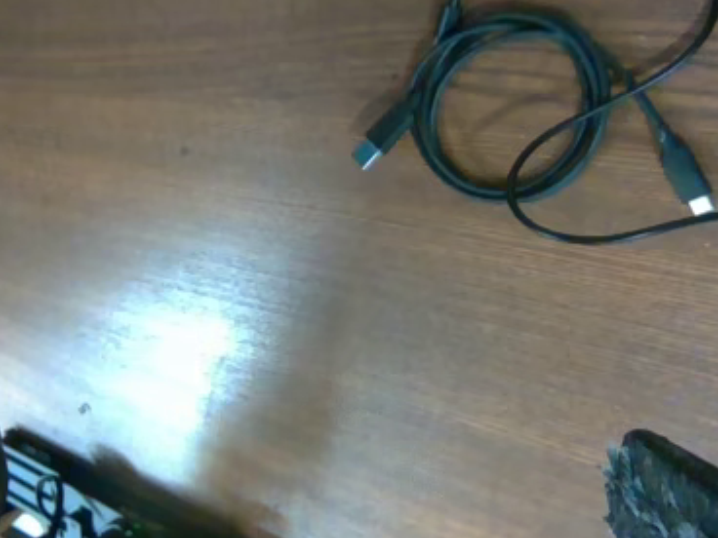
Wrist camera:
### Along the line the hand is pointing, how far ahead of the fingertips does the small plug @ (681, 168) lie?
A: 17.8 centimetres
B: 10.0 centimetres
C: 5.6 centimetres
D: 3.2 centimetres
A

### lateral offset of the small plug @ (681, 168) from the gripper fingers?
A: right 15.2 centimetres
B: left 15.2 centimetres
A

